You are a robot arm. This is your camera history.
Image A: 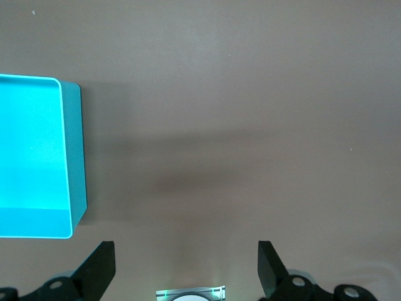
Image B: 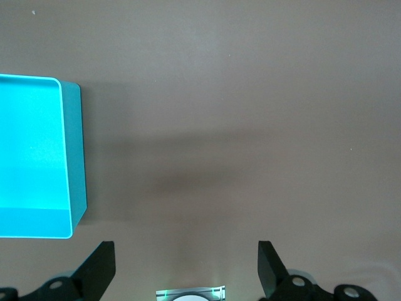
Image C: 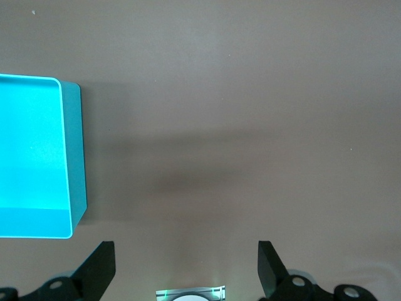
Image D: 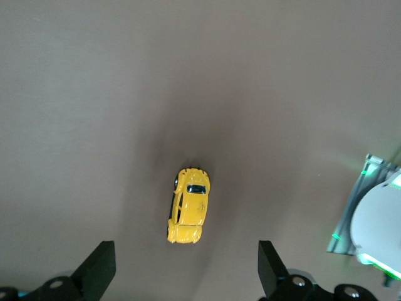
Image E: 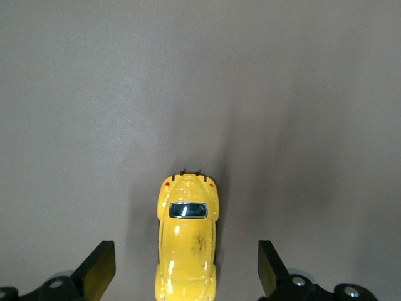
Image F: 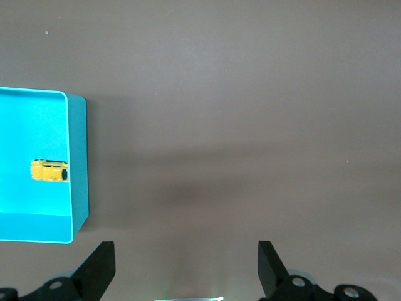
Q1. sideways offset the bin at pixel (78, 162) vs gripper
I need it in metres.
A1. left: 0.258

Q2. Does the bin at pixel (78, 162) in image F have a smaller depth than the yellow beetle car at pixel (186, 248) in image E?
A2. Nope.

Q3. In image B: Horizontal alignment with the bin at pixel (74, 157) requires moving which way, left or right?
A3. left

